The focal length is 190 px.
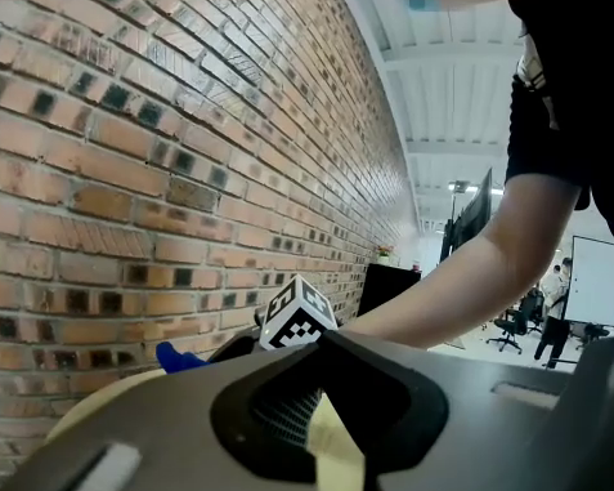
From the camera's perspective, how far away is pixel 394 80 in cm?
165.1

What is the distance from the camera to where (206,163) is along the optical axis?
0.40 m

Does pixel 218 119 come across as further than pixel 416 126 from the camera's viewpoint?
No

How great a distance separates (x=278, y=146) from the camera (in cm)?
57.1

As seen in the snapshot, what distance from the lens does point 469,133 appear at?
2.07m

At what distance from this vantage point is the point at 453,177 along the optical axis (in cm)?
328.2

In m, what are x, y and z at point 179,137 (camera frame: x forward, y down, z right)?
(0.340, -0.223, -0.272)

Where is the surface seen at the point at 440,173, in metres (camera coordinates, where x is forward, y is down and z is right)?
(3.331, -1.491, 2.757)

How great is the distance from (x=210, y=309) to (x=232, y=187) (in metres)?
0.32

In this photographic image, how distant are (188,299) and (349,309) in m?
1.19

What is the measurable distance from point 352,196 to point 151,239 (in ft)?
3.25

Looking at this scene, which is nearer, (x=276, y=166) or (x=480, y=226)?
(x=276, y=166)

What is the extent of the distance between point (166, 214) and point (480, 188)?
1573 mm

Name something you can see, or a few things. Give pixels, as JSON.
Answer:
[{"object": "cloth", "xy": [179, 358]}]

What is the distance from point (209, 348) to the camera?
0.48 metres

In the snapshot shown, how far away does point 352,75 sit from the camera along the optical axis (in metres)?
0.86

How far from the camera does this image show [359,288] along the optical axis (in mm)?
1525

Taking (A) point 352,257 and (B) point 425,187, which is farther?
(B) point 425,187
